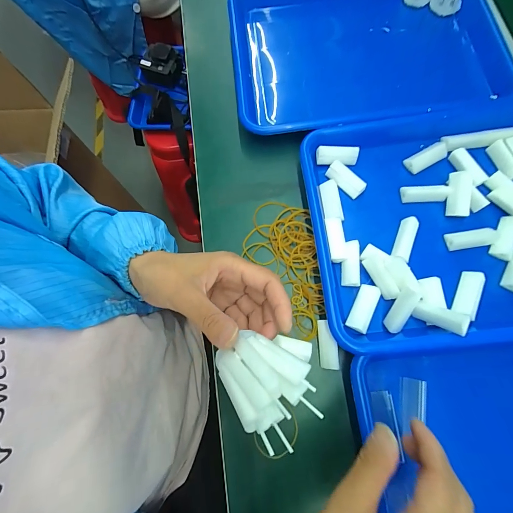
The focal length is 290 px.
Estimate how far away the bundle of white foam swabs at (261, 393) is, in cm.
19.3
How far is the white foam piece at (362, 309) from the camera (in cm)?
29.0
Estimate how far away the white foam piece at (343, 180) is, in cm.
33.1
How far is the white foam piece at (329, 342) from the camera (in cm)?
28.6
